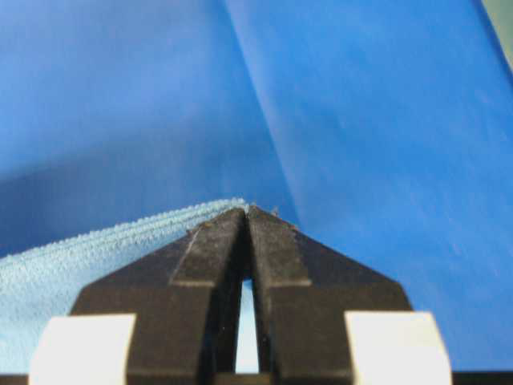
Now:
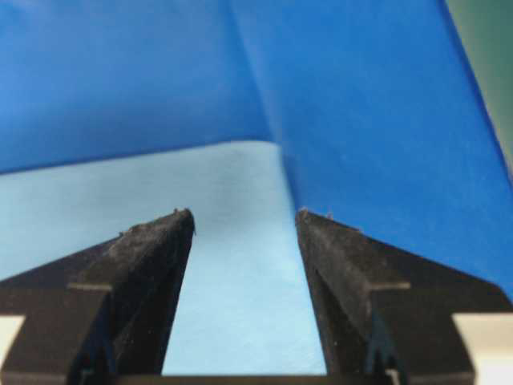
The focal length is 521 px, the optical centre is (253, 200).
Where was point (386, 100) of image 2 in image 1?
[366, 47]
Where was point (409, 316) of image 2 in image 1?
on the gripper
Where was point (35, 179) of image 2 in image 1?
out of view
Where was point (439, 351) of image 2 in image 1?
on the gripper
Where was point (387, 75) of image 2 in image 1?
[365, 18]
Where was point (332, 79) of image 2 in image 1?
[301, 27]
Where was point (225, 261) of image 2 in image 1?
hidden
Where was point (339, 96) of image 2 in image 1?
[310, 47]
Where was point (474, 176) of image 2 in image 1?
[473, 126]
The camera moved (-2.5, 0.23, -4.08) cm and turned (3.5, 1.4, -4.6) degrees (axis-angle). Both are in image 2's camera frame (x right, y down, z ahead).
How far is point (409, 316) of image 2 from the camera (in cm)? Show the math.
Same point in image 1: it moves with the camera, so can't triangulate
Depth ≈ 8.0 cm
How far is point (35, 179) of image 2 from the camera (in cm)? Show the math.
Same point in image 1: out of view, so can't triangulate
Depth ≈ 29.0 cm
